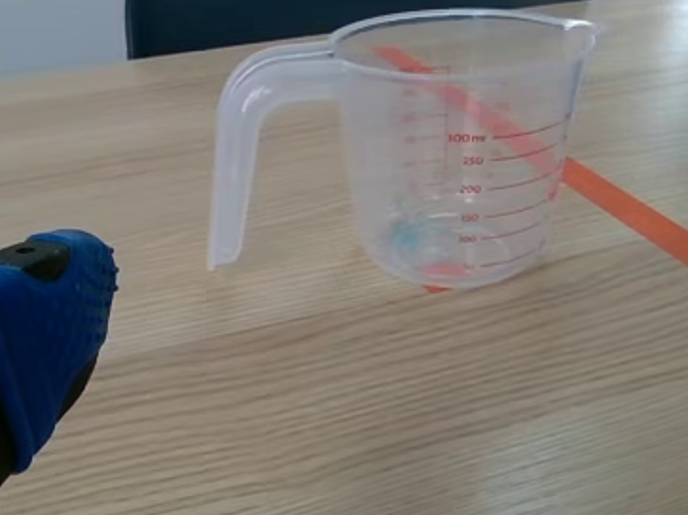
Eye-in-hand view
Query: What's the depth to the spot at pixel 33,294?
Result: 0.092 m
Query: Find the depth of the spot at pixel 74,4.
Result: 1.487 m
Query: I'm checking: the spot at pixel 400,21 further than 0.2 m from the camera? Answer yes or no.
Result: yes
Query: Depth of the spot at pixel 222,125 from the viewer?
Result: 0.266 m
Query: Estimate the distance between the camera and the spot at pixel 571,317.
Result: 0.266 m
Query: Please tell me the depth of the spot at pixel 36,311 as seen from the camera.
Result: 0.093 m
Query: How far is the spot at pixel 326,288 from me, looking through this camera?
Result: 0.290 m
